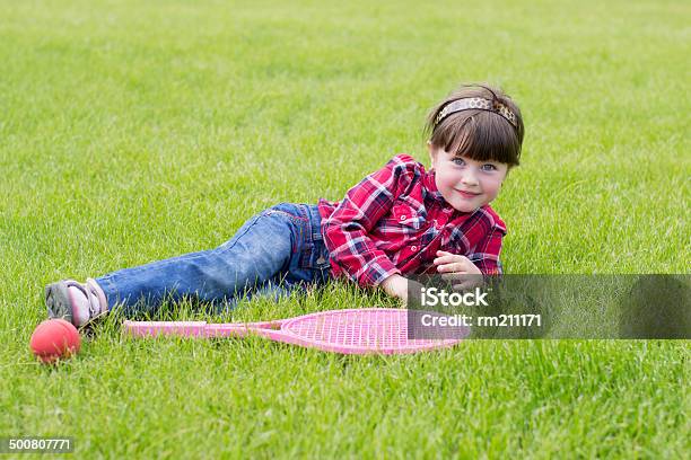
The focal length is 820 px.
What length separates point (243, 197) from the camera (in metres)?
4.30

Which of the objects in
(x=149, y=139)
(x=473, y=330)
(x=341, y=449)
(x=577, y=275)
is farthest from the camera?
(x=149, y=139)

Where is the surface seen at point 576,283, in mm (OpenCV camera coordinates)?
(936, 217, 3309)

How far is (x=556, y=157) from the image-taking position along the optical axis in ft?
17.1

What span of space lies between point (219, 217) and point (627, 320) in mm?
1963

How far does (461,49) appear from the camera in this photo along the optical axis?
28.1 feet

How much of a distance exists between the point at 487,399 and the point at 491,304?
85 centimetres

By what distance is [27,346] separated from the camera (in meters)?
2.71

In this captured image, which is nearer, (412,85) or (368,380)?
(368,380)

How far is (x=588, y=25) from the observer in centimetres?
1050

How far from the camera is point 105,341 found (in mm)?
2723

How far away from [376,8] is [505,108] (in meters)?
8.34

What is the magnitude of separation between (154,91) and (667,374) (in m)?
5.03

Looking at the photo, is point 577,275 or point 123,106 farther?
point 123,106

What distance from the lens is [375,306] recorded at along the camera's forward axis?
3154 mm

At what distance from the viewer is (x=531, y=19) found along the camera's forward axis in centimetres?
1087

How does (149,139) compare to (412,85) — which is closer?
(149,139)

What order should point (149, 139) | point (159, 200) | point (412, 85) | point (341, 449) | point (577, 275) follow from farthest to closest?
point (412, 85)
point (149, 139)
point (159, 200)
point (577, 275)
point (341, 449)

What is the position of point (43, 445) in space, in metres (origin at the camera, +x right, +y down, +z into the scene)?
(-0.80, 0.57, 2.17)

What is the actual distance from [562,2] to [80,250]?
1134cm

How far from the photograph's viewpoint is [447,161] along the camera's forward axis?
320 cm

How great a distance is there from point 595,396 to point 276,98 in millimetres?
4561

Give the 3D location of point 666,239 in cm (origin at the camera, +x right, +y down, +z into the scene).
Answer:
(149, 4, 378)
